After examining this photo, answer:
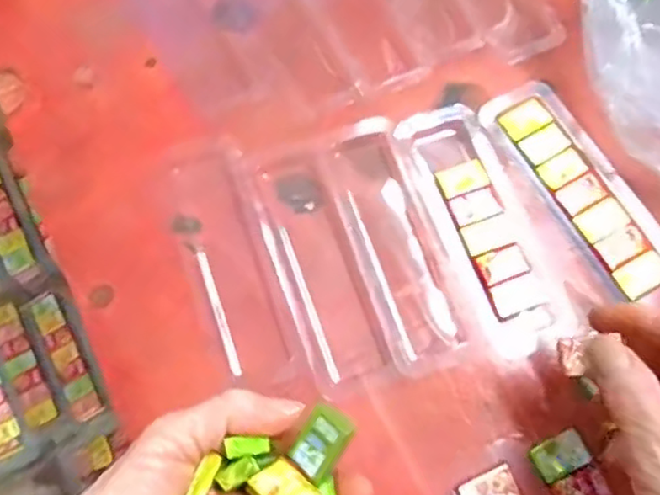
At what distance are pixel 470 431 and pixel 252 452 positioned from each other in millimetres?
115

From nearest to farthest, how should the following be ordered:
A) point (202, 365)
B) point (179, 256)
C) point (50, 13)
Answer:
point (202, 365), point (179, 256), point (50, 13)

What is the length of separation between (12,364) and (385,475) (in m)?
0.435

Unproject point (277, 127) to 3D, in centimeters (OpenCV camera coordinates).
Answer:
(-2.9, -6.7, 36.3)

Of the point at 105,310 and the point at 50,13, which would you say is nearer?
the point at 105,310

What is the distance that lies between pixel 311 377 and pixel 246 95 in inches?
6.46

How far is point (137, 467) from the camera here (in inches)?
9.20

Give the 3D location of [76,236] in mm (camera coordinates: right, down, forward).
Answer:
(-136, -6, 346)

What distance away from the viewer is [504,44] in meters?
0.384

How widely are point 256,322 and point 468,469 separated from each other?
0.401 ft

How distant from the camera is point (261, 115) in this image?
36.5 cm

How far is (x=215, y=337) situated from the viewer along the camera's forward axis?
316 mm

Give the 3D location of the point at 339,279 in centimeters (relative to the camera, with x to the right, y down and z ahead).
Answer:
(0.5, 1.7, 33.7)

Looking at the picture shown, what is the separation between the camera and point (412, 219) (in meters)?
0.344

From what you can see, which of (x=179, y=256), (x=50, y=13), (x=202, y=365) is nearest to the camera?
(x=202, y=365)

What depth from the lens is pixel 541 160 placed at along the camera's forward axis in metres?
0.355

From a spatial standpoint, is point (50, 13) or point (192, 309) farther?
point (50, 13)

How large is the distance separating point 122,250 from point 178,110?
8.8 cm

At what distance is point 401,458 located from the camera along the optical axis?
0.302m

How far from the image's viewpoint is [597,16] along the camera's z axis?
0.341 meters

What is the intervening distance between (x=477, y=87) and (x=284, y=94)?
0.110 m

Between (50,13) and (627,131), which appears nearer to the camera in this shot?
(627,131)

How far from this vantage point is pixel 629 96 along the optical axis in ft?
1.108
